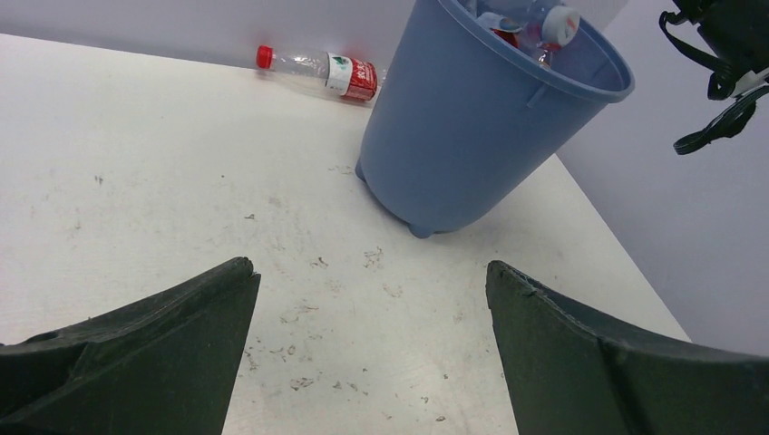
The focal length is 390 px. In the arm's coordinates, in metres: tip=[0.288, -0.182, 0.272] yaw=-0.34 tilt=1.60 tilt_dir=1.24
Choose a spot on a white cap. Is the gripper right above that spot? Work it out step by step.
White cap: pixel (561, 20)
Where the gripper would land: (254, 425)
Offset right in the picture: about 0.182 m
Offset up in the picture: about 0.325 m
Picture right, in the arm's axes = (cos(yaw), sin(yaw)) = (cos(-0.34), sin(-0.34)) = (0.943, -0.333)
Picture up, in the arm's axes = (-sin(yaw), cos(yaw)) = (0.333, 0.943)
Move = offset right * picture right + offset up * picture up = 0.182 * (0.943, -0.333) + 0.325 * (0.333, 0.943) = (0.280, 0.246) m
Goal = tip + move = (0.288, -0.182) + (0.280, 0.246) = (0.568, 0.064) m
Length of the move = sqrt(0.280^2 + 0.246^2) = 0.373 m
Lined up (within 0.02 m)? 0.373 >= 0.02, so no
